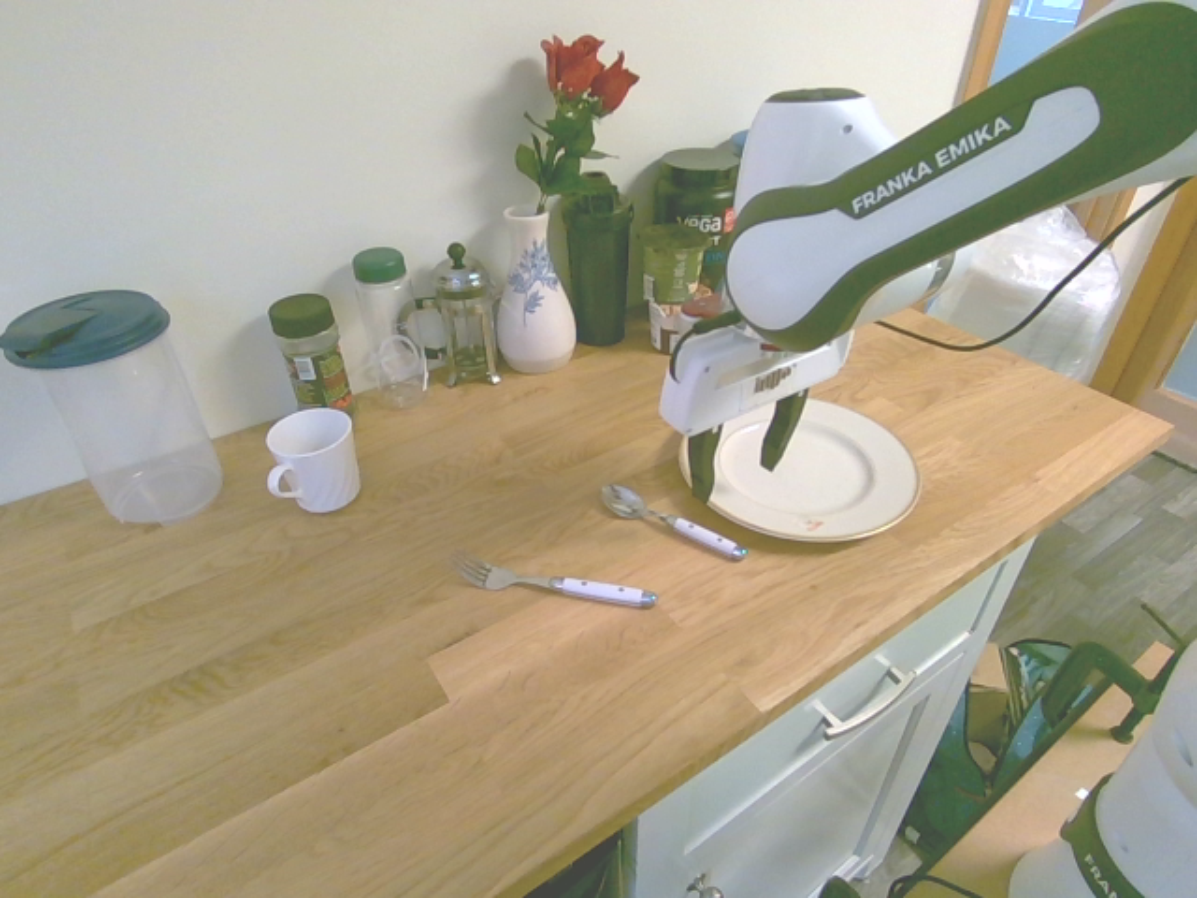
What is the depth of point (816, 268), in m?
0.409
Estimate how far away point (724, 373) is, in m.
0.590
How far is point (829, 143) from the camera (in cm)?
48.7
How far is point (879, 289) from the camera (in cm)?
40.1
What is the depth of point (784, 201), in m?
0.420
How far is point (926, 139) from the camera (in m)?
0.355
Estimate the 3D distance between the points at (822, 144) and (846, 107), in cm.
2.6
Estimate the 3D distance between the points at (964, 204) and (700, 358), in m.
0.238
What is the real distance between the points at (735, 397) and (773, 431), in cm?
11.3
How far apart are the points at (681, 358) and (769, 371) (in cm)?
9.5
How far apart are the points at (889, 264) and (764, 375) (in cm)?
23.5
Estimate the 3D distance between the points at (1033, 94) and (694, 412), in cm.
31.9
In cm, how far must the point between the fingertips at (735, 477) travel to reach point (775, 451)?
4.6
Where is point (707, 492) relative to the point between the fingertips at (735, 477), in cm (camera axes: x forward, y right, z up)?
-3.6, -3.3, -1.2
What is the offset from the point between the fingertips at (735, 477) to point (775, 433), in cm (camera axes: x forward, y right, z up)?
-0.6, 3.7, 4.3
